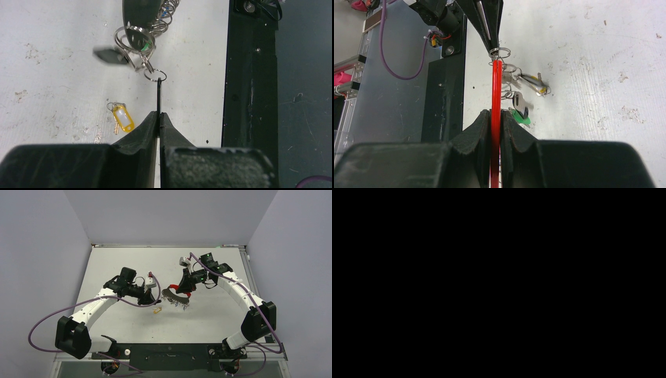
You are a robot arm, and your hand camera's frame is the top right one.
Question: I'd like the distance from the camera to the spot at 508,107. Report lengths in cm.
Answer: 34.9

Question: I'd like the distance from the camera to the spot at 458,25. Report lengths in cm.
Answer: 51.5

Question: I'd like the distance from the camera to the spot at 388,127. Report lengths in cm.
Answer: 53.4

Question: I'd like the distance from the camera to the spot at 612,66. Report lengths in cm.
Answer: 32.1

Question: I'd like the distance from the camera to the spot at 492,138. Report lengths in cm.
Answer: 11.2

